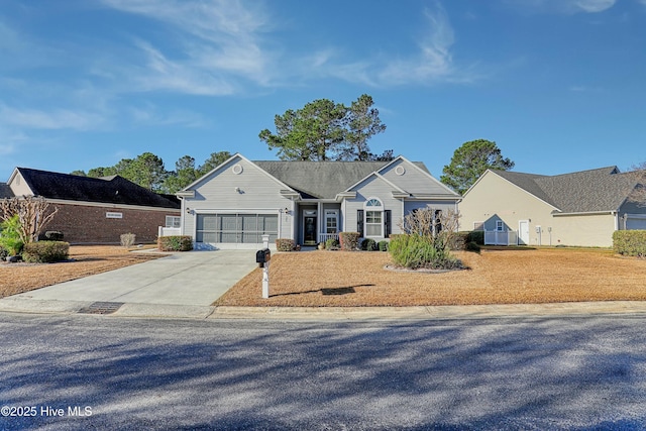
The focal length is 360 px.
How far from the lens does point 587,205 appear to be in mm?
26766

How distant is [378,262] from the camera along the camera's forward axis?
47.0 feet

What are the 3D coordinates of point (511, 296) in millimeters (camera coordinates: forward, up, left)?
(8430, -1916, -4468)

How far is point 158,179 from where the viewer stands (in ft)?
185

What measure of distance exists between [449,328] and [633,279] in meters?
8.69

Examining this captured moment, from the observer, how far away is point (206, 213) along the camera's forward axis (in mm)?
21453

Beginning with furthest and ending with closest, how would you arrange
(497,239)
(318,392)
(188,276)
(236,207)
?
(497,239) → (236,207) → (188,276) → (318,392)

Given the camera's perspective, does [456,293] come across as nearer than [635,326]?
No

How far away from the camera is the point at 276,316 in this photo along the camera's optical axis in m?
7.04

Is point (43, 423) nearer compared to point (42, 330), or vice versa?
point (43, 423)

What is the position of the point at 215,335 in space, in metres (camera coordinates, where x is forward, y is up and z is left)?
(5.77, -1.95, 1.75)

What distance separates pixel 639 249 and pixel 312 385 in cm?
2005

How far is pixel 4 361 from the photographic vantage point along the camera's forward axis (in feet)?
14.9

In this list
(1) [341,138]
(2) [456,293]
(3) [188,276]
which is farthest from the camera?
(1) [341,138]

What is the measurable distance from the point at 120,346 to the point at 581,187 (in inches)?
1363

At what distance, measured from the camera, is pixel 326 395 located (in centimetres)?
365

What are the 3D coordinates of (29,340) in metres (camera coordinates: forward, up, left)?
(5.41, -1.91, 4.47)

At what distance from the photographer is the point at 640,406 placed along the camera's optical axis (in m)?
3.43

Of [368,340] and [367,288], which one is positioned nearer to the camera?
[368,340]

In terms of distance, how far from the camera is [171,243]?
774 inches

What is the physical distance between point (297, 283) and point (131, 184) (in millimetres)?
29391

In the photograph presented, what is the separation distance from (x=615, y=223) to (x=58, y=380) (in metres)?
31.1

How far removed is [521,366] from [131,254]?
688 inches
